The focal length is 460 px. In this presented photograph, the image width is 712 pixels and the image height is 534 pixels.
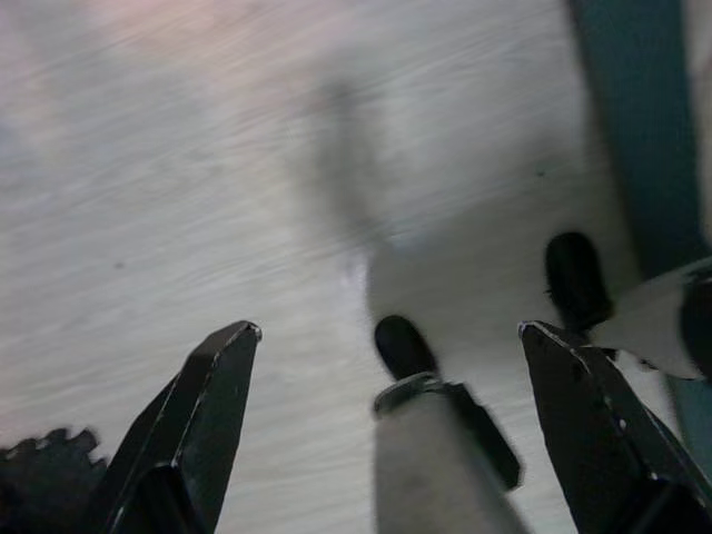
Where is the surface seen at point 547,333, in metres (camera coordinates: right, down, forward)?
(0.043, 0.016, 0.101)

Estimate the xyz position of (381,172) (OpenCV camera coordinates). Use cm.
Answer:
(3.2, -13.1, 65.1)

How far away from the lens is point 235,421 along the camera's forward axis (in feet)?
0.308

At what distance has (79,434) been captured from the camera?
72.0 cm

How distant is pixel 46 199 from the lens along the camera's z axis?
68.3 centimetres

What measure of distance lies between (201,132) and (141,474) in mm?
665

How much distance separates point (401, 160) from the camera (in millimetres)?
648

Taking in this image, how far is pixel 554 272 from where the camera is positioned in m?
0.649

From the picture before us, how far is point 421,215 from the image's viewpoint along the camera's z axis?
65.6 cm

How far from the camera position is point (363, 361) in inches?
27.08

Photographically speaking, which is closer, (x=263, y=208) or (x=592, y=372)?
(x=592, y=372)

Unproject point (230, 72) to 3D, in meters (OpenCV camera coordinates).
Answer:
(-0.183, -0.273, 0.644)

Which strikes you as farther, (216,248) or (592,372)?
(216,248)

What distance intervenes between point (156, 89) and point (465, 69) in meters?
0.444

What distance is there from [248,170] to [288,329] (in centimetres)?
24.4

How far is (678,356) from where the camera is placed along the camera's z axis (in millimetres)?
359

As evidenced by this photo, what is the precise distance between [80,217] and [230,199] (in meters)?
0.234

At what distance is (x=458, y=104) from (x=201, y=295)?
1.545ft

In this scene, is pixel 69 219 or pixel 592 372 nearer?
pixel 592 372

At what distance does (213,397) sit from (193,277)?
25.42 inches

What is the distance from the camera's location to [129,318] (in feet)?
2.282
